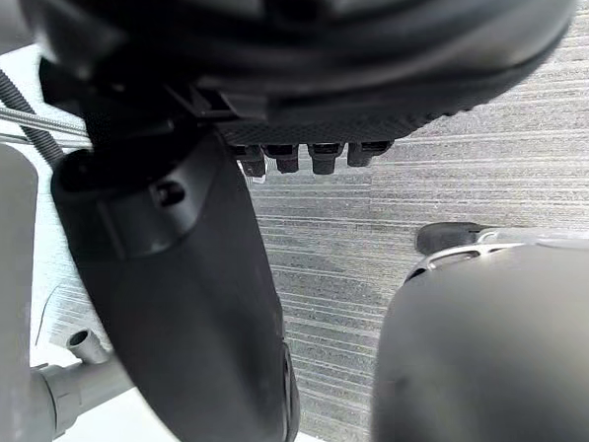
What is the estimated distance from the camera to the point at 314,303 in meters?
0.639

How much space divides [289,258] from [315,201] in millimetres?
140

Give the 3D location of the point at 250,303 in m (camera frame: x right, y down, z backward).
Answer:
(-0.009, 0.017, -0.060)

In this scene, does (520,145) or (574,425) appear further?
(520,145)

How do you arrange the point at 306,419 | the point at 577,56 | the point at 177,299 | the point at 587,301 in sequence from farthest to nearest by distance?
the point at 306,419, the point at 577,56, the point at 587,301, the point at 177,299

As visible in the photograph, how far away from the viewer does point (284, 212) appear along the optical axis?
668 mm

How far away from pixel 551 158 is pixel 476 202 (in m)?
0.133

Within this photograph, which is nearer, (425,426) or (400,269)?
(425,426)

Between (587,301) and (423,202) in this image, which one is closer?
(587,301)

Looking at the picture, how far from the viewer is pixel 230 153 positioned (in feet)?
0.203

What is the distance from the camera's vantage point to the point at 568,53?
0.475 metres

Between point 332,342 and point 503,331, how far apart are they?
0.593m

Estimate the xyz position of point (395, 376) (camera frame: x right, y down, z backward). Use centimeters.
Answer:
(2.7, 4.2, -7.9)

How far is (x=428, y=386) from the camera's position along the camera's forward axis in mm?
94

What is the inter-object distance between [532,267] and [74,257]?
0.421 ft

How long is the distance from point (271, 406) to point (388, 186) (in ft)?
1.853

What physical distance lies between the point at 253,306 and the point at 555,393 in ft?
0.304

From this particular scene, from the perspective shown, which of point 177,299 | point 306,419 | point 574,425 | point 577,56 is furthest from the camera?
point 306,419

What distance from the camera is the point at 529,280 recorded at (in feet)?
0.309

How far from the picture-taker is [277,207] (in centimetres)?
67.4

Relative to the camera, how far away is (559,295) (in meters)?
0.088

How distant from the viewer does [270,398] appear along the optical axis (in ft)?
0.211

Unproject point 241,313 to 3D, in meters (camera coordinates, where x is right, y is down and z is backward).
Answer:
(-0.010, 0.018, -0.058)
